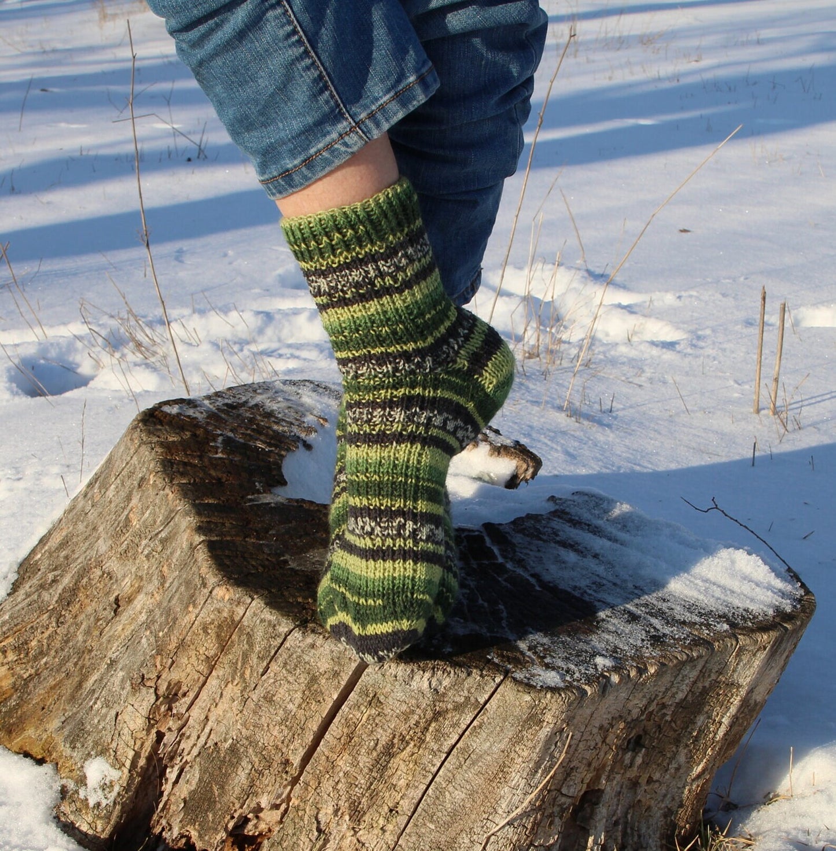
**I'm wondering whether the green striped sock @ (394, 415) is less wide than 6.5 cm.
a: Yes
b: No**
b

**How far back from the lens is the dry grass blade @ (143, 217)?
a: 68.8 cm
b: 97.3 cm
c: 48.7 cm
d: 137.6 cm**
d

